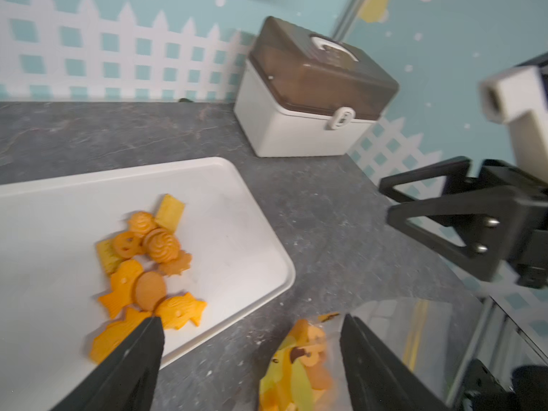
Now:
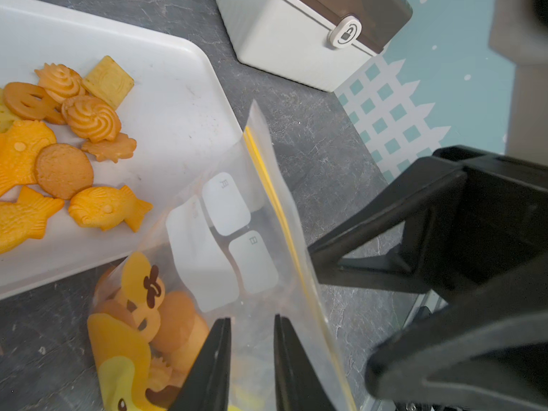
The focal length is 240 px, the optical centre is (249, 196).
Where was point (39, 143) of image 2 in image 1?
[134, 275]
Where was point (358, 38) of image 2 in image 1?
[355, 117]
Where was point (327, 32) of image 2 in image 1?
[326, 121]
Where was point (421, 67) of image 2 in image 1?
[421, 122]
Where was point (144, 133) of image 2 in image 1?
[196, 245]
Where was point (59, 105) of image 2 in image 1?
[141, 240]
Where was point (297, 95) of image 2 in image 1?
[311, 168]
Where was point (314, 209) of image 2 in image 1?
[340, 274]
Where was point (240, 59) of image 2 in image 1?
[259, 155]
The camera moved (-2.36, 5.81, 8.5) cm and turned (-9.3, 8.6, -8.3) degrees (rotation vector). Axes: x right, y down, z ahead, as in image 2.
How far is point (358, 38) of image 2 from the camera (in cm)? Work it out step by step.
Same point in image 1: (355, 117)
Lens distortion: small, but non-square pixels can throw off triangulation
Depth by eye ≈ 46.8 cm
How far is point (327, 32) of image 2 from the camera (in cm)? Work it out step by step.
Same point in image 1: (326, 121)
Lens distortion: small, but non-square pixels can throw off triangulation
Depth by eye ≈ 42.7 cm
